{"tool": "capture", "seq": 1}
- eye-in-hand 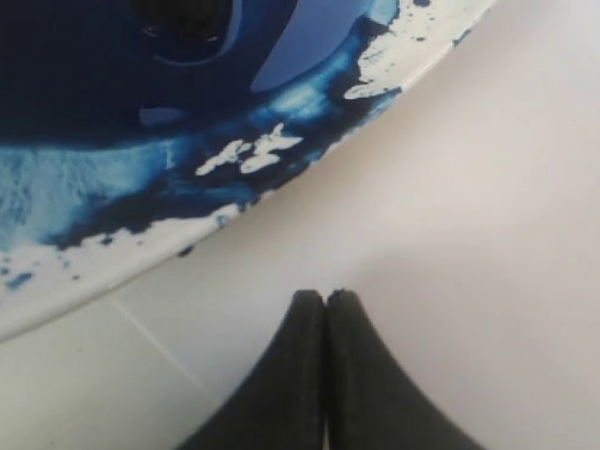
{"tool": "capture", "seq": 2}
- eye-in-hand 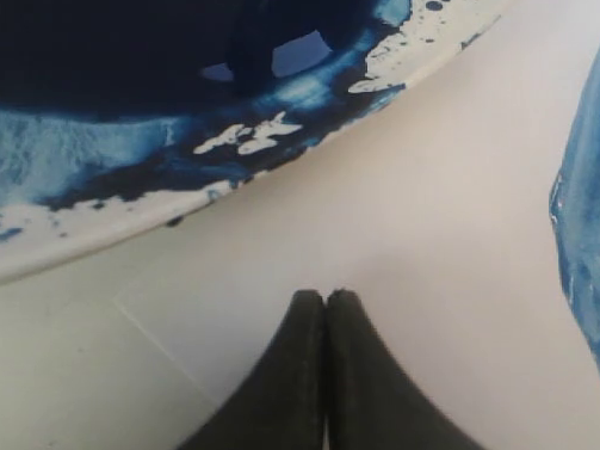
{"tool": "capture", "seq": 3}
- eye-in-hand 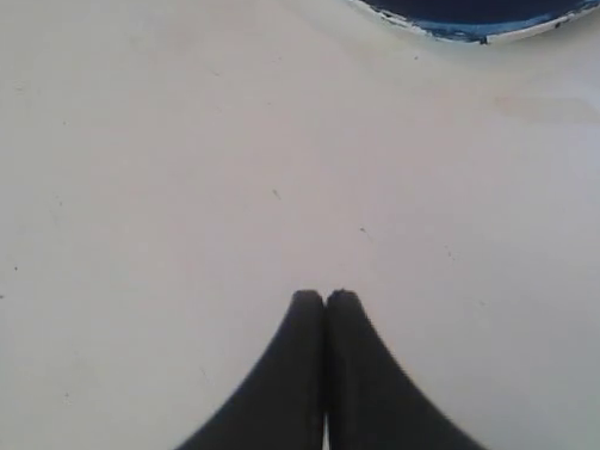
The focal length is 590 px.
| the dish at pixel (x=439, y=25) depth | 13 inches |
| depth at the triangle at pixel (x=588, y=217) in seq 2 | 7 inches |
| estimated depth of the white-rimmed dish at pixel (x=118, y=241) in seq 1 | 4 inches |
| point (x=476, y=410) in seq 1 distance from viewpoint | 6 inches |
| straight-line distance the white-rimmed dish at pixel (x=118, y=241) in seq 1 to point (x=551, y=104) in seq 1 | 7 inches |
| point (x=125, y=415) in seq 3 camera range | 9 inches |
